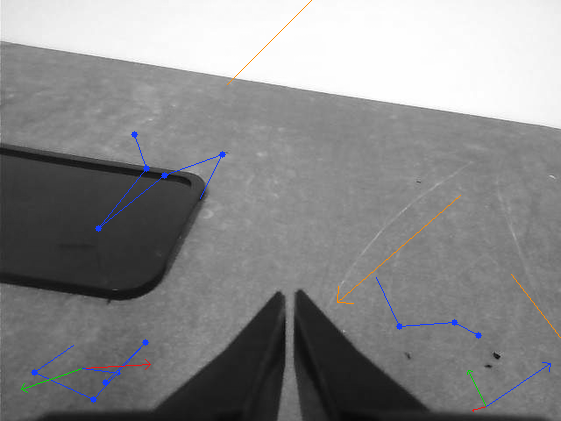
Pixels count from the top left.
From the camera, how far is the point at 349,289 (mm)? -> around 295mm
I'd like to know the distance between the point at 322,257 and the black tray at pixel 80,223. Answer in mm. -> around 193mm
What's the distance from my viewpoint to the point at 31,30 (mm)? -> around 665mm
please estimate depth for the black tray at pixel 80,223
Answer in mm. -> around 311mm
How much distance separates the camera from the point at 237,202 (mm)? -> around 372mm
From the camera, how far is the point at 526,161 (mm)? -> around 550mm
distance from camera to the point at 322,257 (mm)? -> around 322mm
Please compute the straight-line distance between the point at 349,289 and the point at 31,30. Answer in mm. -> around 704mm
